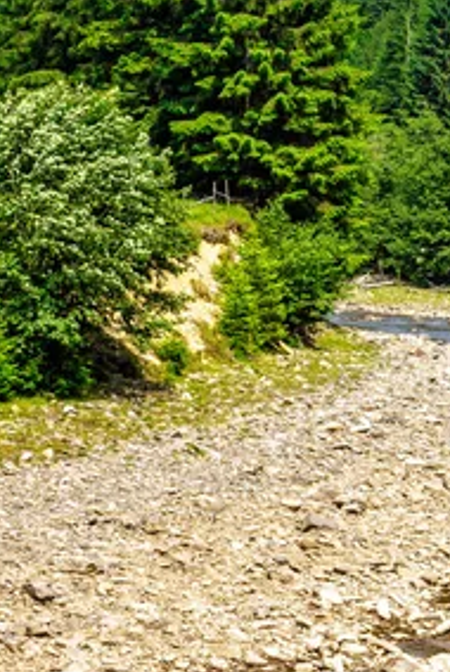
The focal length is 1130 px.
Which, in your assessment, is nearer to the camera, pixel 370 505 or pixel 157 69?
pixel 370 505

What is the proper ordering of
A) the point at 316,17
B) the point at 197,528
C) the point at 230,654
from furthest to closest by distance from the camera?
the point at 316,17
the point at 197,528
the point at 230,654

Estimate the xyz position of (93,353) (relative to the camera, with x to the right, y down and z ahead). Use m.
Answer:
(-3.19, 0.40, 28.12)

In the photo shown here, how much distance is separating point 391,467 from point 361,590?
6.61 meters

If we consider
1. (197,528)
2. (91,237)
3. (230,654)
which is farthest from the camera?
(91,237)

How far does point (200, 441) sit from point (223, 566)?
7469 millimetres

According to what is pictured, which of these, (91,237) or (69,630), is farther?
(91,237)

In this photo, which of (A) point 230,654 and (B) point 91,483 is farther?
(B) point 91,483

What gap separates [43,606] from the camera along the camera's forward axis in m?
14.4

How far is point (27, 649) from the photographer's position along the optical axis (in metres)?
13.3

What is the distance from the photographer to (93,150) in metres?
26.5

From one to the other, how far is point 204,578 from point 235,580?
42 cm

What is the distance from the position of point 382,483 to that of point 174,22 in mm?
25379

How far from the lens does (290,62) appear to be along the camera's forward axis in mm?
37495

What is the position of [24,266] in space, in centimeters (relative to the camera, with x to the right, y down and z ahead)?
(-436, -155, 2497)

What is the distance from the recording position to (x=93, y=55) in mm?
45210

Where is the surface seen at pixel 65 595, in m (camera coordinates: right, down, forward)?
(-1.98, 3.19, 14.80)

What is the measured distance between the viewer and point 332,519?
61.3 feet

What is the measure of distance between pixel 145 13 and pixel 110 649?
32824 mm

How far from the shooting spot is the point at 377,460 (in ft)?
75.1

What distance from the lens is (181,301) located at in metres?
28.3

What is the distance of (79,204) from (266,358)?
9.92 metres

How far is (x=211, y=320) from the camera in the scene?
109 ft
